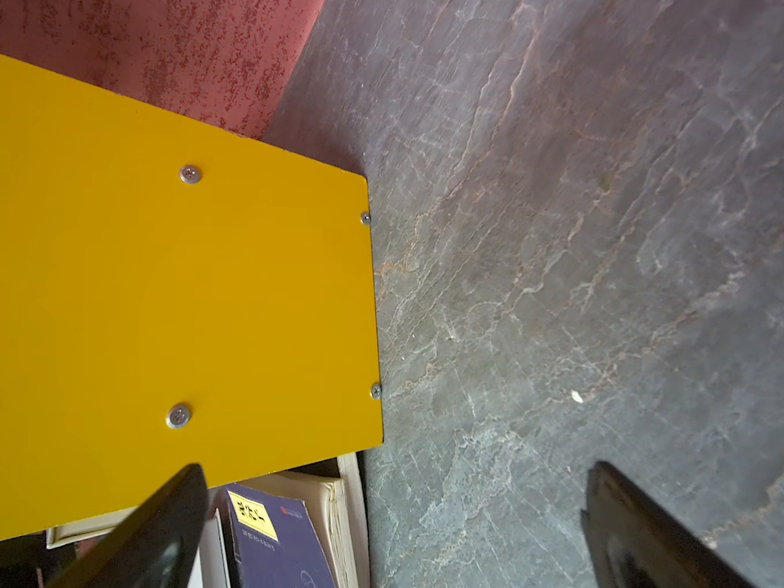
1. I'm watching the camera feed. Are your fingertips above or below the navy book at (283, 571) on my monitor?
The fingertips appear above the navy book at (283, 571) in the frame.
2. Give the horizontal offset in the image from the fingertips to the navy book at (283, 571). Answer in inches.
Best guess: 3 in left.
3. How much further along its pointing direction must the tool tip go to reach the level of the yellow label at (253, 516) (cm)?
It's 15 cm.
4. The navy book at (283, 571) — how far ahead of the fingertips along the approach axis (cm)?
Roughly 11 cm.
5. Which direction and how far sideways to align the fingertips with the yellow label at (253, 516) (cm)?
Something like 12 cm left.
